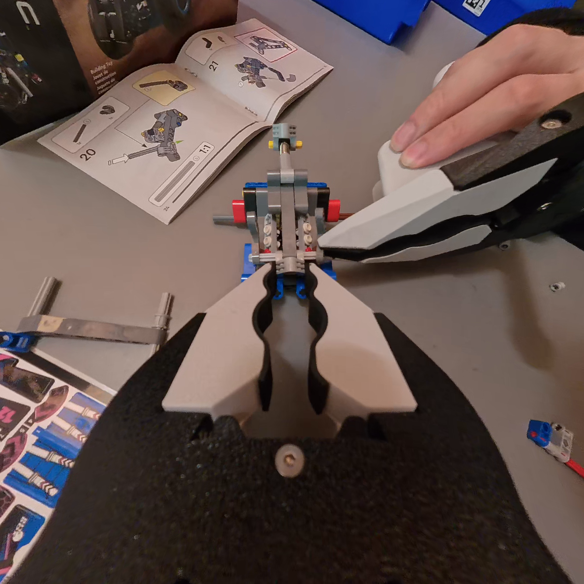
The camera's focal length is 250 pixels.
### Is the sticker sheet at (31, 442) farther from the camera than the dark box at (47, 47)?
no

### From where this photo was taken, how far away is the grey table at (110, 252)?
~15.0 cm

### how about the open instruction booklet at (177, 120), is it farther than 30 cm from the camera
no

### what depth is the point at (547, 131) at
~9.1 cm

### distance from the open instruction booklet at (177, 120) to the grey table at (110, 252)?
~11.6 cm

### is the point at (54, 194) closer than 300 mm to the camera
yes

